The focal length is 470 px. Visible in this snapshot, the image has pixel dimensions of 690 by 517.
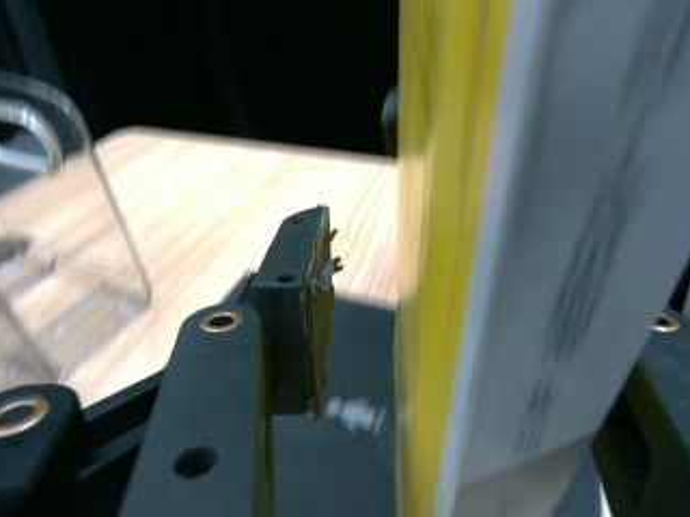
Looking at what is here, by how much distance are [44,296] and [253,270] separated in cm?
15.1

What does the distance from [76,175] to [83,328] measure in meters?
0.10

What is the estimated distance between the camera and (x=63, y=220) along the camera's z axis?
33.6 cm

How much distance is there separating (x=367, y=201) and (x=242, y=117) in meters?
0.99

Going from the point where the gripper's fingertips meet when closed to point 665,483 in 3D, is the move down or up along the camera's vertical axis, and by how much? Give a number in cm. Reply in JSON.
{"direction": "down", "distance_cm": 2.4}

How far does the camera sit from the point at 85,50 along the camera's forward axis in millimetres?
1305

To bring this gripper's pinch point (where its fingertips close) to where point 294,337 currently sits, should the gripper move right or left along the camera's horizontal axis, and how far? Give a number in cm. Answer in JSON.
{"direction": "left", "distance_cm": 2.6}

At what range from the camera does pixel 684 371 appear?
0.06 metres

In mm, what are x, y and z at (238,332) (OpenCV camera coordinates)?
(-16, 11, 72)

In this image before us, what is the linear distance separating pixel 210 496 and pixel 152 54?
4.883 feet

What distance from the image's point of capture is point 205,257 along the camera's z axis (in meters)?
0.39

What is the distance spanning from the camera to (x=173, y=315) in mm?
333

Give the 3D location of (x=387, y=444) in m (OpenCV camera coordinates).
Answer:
(0.019, 0.082, 0.204)

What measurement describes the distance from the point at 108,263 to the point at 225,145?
10.14 inches

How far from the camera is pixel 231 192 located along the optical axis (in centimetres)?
47.0

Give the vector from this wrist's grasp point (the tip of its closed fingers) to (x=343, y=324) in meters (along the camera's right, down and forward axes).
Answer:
(-0.018, 0.035, 0.153)

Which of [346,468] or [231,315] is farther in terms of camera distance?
[346,468]

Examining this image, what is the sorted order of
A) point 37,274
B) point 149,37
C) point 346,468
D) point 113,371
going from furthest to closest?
point 149,37, point 37,274, point 113,371, point 346,468

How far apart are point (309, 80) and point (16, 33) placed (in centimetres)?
80.6

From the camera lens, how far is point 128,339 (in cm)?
31.7

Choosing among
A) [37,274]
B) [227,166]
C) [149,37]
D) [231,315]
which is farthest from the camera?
[149,37]

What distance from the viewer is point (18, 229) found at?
0.38 meters

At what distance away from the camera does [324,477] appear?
0.638 ft

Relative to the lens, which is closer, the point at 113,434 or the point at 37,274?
the point at 113,434

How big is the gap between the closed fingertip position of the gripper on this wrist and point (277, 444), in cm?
13.5

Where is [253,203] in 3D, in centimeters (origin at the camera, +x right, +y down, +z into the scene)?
(-8.6, -5.2, 45.0)

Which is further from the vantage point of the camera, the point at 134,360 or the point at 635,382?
the point at 134,360
